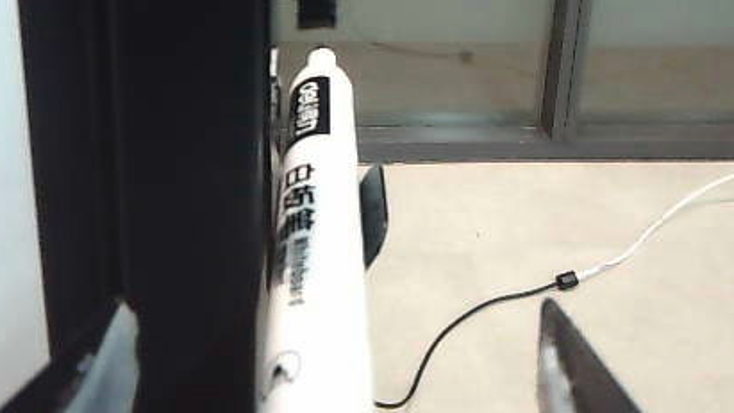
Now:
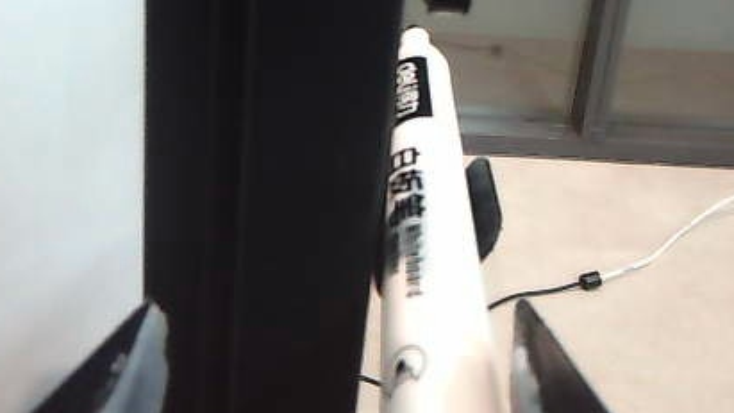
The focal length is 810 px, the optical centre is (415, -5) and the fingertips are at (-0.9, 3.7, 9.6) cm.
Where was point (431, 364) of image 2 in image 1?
[304, 367]
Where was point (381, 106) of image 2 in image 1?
[249, 121]
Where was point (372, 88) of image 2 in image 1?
[239, 104]
